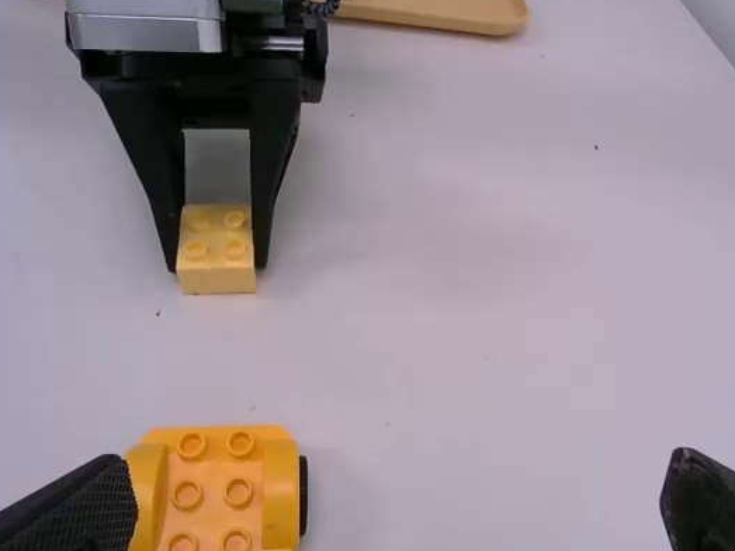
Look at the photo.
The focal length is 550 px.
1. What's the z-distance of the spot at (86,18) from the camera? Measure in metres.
0.178 m.
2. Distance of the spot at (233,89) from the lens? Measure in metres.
0.239 m.
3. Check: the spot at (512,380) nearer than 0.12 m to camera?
No.
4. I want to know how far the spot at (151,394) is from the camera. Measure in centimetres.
21.7 cm.
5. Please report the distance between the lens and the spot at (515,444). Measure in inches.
8.9 in.
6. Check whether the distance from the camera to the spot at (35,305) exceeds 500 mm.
No.
